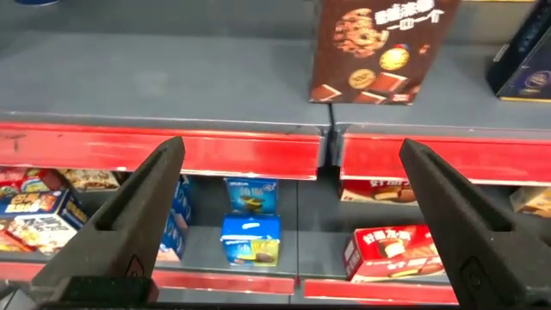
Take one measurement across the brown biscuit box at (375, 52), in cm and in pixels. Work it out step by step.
Actual size: about 8.9 cm
Opposite edges: (316, 52), (436, 52)
Size in pixels = 436 - 316 = 120 px
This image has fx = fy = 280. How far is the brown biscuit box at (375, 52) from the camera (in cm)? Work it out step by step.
Distance from the camera = focal length * actual size / size in pixels = 280 * 8.9 / 120 = 20.8 cm
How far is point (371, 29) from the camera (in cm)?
19.8
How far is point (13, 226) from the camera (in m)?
0.49
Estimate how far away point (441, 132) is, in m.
0.23
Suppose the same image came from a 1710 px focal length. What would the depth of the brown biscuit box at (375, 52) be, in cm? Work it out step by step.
Distance from the camera = focal length * actual size / size in pixels = 1710 * 8.9 / 120 = 126.8 cm
